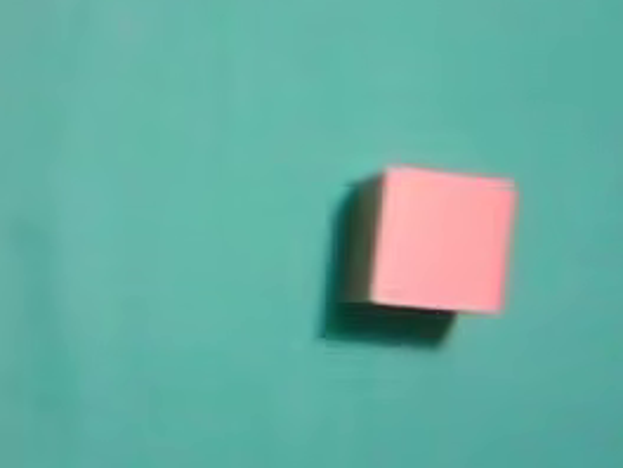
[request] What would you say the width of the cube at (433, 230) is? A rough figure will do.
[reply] 4 centimeters
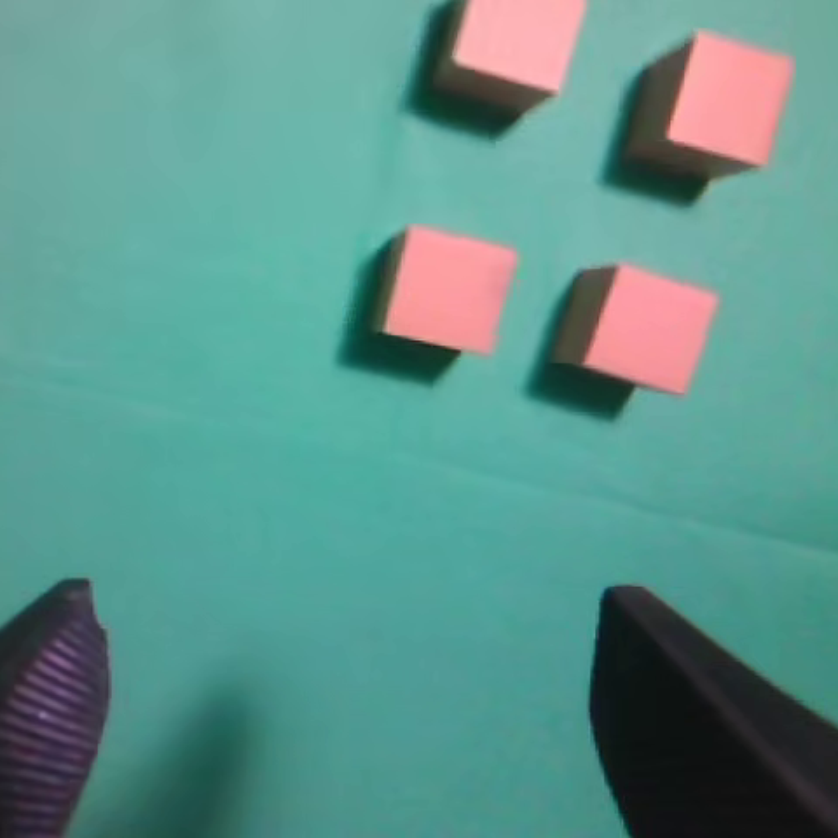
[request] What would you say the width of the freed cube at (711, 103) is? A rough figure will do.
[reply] 4 centimeters
